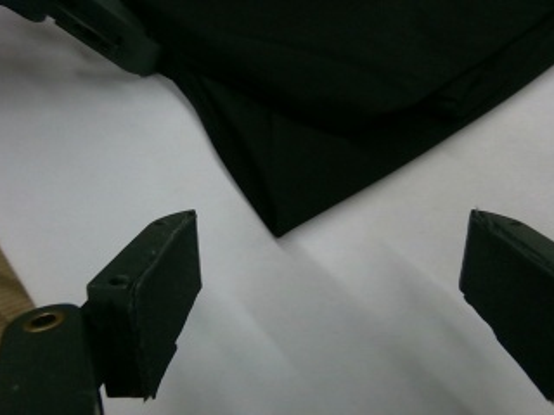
farther from camera: point (x=482, y=325) or point (x=23, y=109)?
point (x=23, y=109)

So how far away from us is point (x=111, y=68) in this picture? In centimetres, please. No need to be exact.
~18cm

Relative to the camera, is point (x=315, y=19) nearer than point (x=224, y=255)? Return a boolean.
false

